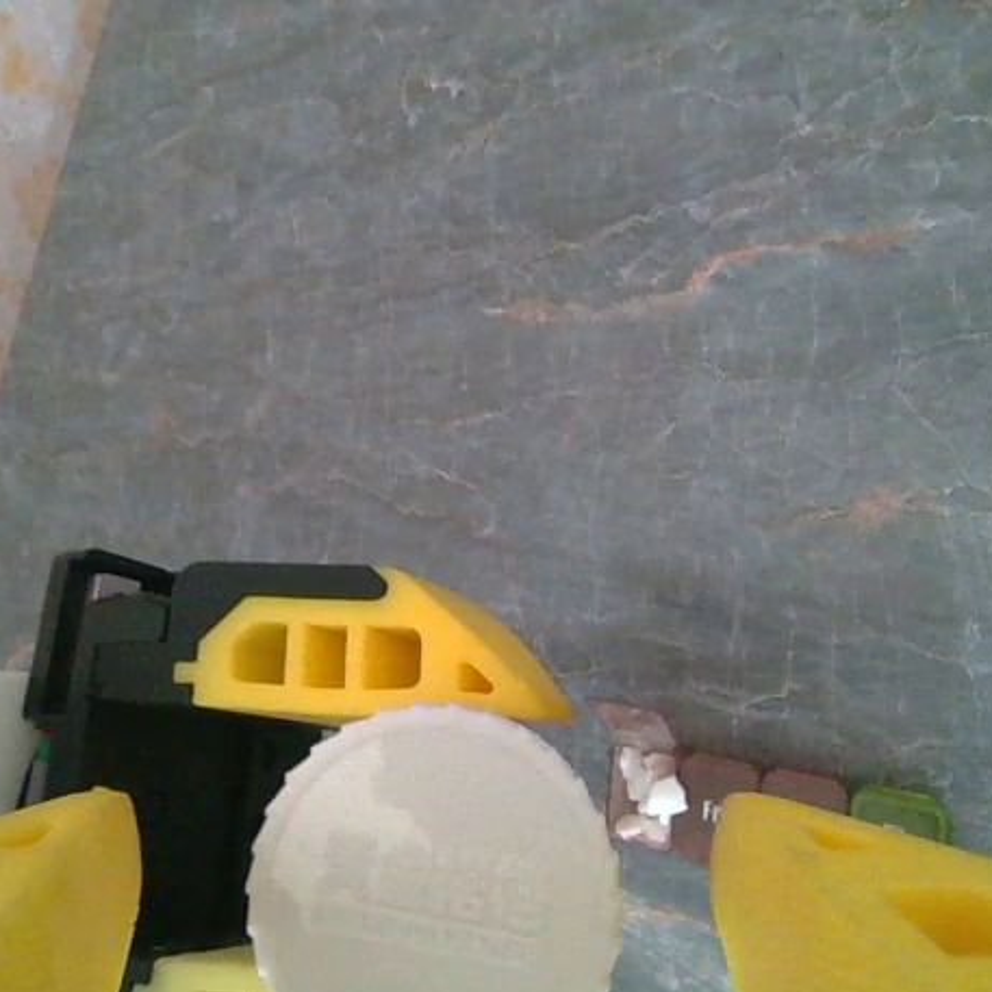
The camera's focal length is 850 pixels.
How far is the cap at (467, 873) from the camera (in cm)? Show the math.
True size ~ 4.1 cm
Endpoints: (248, 873), (619, 873)
Size in pixels = 619 - 248 = 371 px
Depth = focal length * true size / size in pixels = 850 * 4.1 / 371 = 9.4 cm
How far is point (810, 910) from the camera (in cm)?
7.2
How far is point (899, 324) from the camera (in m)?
0.31
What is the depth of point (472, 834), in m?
0.09
